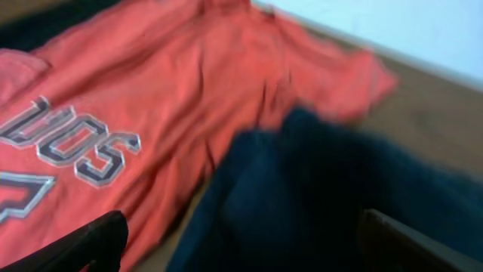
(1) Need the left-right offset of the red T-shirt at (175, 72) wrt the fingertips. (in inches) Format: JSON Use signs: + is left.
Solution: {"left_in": 2.8}
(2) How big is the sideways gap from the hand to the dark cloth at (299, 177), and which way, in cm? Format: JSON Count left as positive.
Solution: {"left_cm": -5.0}
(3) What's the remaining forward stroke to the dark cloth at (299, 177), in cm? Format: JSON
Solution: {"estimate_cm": 10.9}
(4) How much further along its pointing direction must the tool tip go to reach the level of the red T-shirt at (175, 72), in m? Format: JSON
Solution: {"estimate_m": 0.192}
